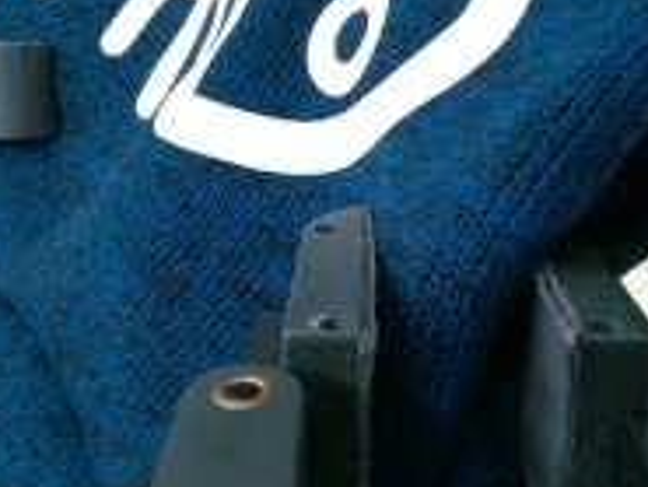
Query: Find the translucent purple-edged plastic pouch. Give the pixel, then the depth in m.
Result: no translucent purple-edged plastic pouch in view
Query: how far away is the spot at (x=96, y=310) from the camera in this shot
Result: approximately 0.155 m
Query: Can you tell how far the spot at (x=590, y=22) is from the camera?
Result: approximately 0.083 m
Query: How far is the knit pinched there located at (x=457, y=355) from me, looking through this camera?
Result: approximately 0.084 m
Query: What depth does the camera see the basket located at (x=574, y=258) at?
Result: no basket in this image
